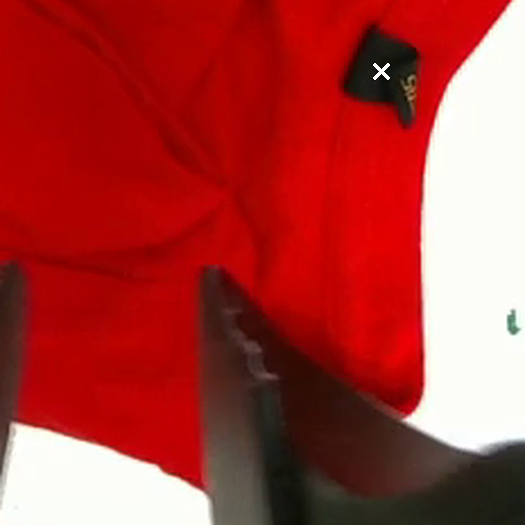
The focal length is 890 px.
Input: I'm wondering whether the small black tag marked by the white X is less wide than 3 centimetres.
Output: Yep.
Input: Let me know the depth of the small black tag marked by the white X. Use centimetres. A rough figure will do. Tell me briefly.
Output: Looks like 19 centimetres.
